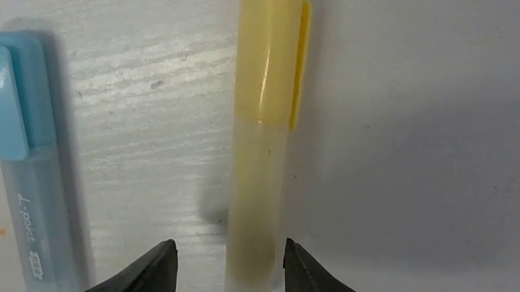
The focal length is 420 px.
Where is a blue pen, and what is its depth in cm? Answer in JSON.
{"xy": [10, 62], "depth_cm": 14.2}
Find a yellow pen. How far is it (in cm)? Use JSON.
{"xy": [273, 29], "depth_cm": 12.0}
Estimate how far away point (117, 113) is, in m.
0.158
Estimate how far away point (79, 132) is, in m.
0.164
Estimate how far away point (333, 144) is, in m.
0.147
